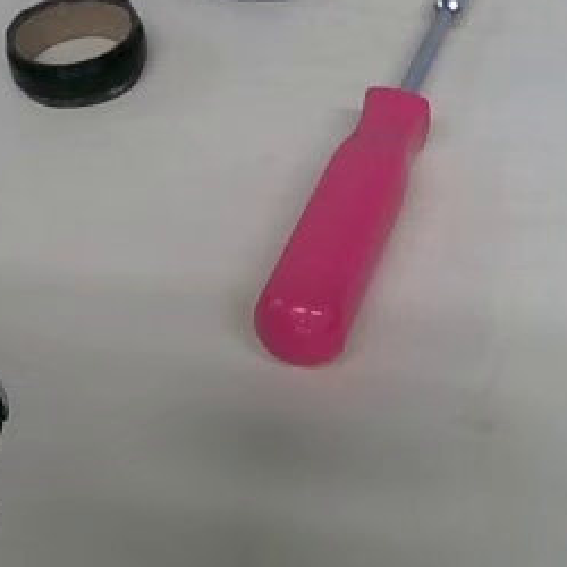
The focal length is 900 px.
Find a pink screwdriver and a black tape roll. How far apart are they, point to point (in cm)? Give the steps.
Pink screwdriver: at (314, 293), depth ~ 20.0 cm
Black tape roll: at (91, 80), depth ~ 26.7 cm
Difference in the image plane ~ 9.0 cm
Depth difference = 26.7 - 20.0 = 6.7 cm
Distance = sqrt(difference in the image plane**2 + depth difference**2) = sqrt(9.0**2 + 6.7**2) = 11.2 cm
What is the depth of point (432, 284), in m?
0.219
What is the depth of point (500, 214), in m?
0.232
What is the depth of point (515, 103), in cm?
26.1
